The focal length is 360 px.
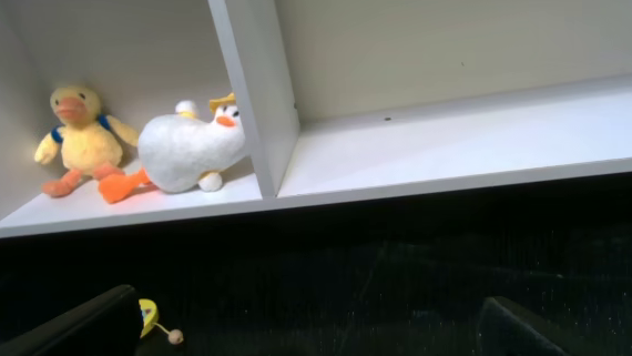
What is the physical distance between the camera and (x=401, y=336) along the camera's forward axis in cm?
27.5

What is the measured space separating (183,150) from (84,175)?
0.599ft

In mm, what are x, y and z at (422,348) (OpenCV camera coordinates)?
(78, 125, 263)

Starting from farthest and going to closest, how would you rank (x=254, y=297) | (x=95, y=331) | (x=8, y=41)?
(x=8, y=41) > (x=254, y=297) > (x=95, y=331)

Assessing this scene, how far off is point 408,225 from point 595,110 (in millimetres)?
222

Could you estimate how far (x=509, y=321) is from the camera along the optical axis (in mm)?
86

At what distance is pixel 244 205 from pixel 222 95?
0.667 feet

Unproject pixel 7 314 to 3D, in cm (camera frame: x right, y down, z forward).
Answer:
(-33.6, 14.9, 38.8)

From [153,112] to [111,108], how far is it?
0.057 meters

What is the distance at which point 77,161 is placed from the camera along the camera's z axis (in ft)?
1.381

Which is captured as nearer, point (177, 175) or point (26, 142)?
point (177, 175)

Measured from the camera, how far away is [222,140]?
341 mm

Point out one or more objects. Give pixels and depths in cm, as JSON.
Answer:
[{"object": "white plush goose", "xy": [189, 148], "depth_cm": 33.7}, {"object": "small yellow rattle drum", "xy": [152, 317], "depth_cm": 33.2}, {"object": "yellow plush duck", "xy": [78, 136], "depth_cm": 42.2}]

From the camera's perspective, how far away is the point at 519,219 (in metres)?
0.368

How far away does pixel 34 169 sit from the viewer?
0.433m

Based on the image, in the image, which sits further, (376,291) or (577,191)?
(577,191)

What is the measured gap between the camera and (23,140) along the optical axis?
0.427 m

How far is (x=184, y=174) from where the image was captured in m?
0.347
